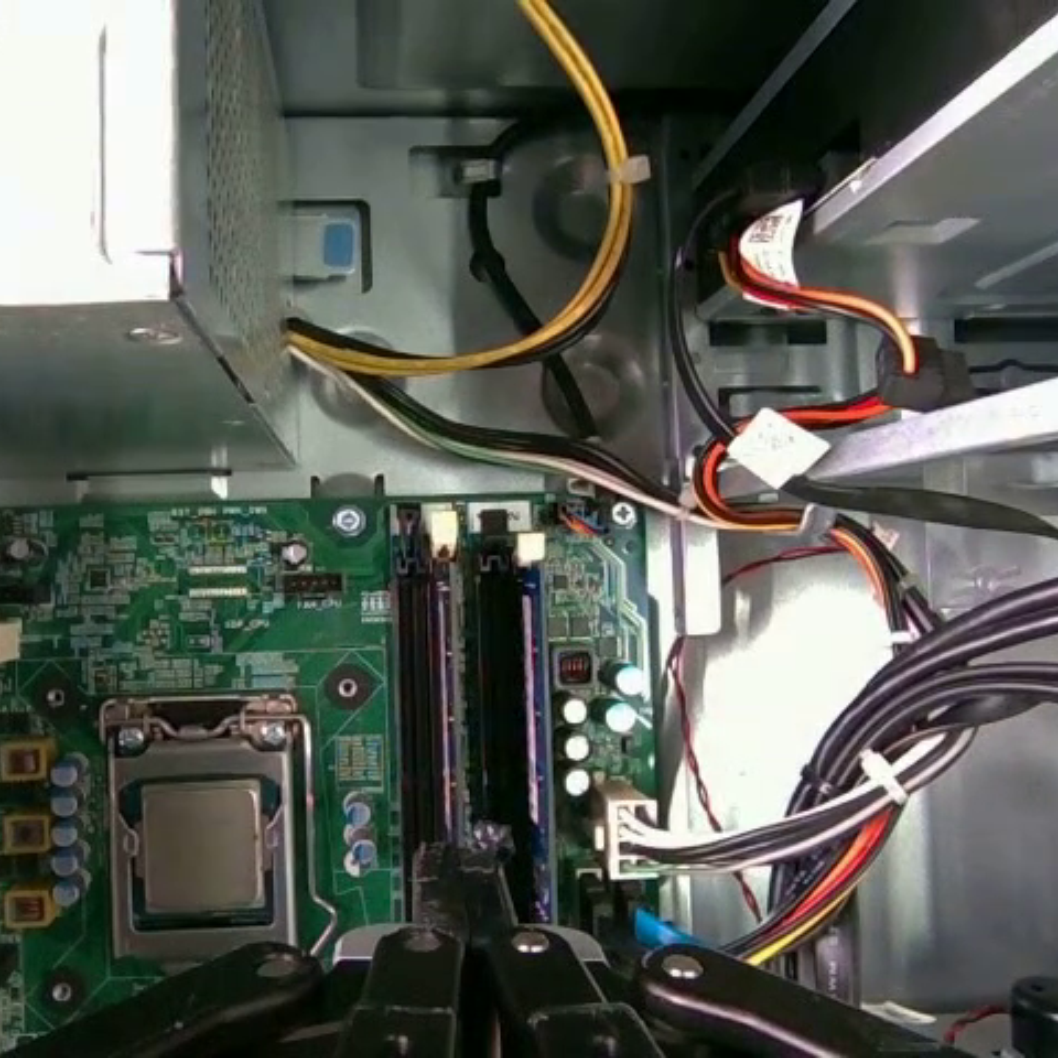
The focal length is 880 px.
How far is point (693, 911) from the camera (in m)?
0.239
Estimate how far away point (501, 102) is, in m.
0.240
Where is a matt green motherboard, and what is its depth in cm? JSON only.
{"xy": [62, 754], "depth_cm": 22.3}
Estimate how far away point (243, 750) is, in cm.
22.2
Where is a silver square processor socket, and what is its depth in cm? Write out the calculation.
Location: (199, 832)
Endpoints: (198, 783), (204, 913)
Size in pixels = √((204 − 198)² + (913 − 783)²) = 130 px
True size ≈ 3.3 cm
Distance = focal length × true size / size in pixels = 880 × 3.3 / 130 = 22.3 cm
